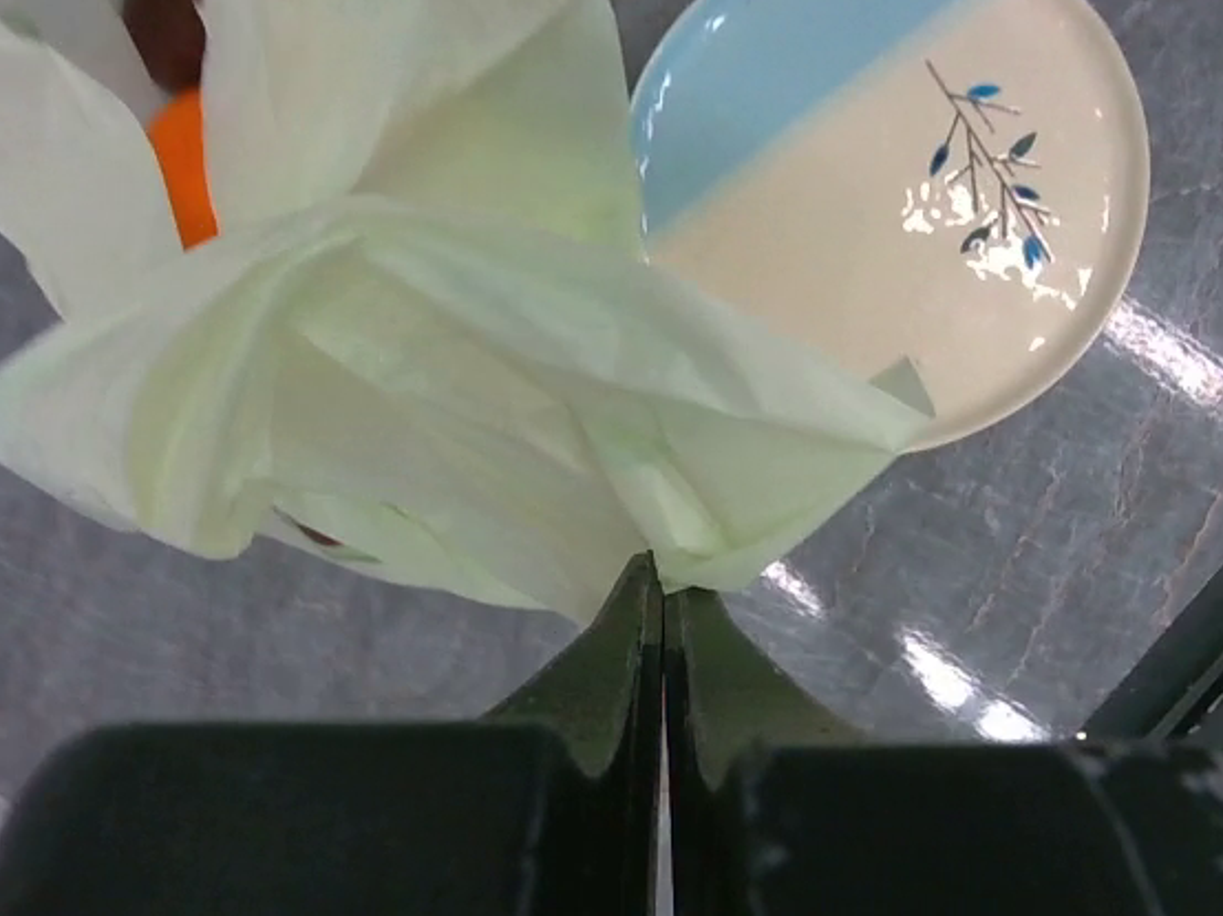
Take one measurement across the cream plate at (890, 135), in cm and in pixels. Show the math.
Physical size ≈ 20.6 cm
Edge pixels: (693, 4), (1117, 299)
Size in the image = √((1117 - 693)² + (299 - 4)²) = 517 px
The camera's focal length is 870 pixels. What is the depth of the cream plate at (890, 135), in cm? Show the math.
Distance from the camera = focal length × physical size / size in the image = 870 × 20.6 / 517 = 34.7 cm
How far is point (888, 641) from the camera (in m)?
0.377
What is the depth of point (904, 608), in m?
0.374
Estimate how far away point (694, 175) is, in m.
0.357
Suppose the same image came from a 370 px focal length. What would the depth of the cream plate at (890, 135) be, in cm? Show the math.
Distance from the camera = focal length × physical size / size in the image = 370 × 20.6 / 517 = 14.7 cm
